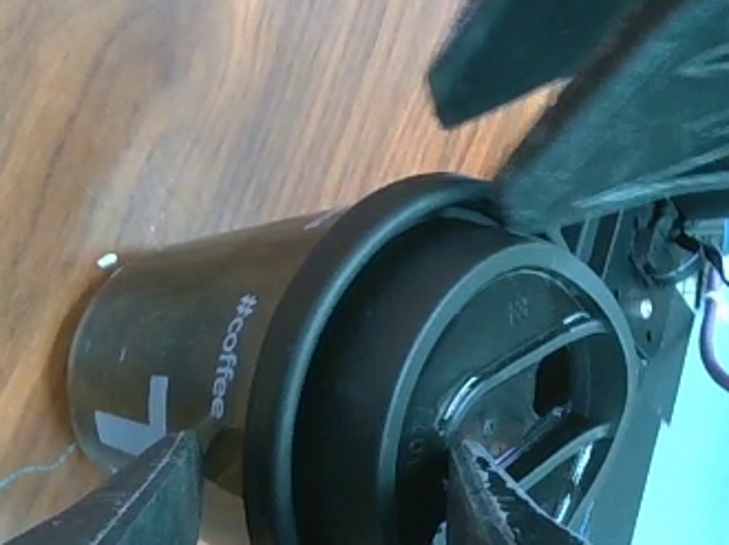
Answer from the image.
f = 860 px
**For this image, determine the depth of the spot at (122, 210). [inches]**
About 8.6 inches from the camera.

**Between the spot at (681, 82) and the spot at (358, 259), how far is it? [inches]**
I'd say 2.2 inches.

**Is the separation between the spot at (568, 60) and the camera under 3 inches?**
No.

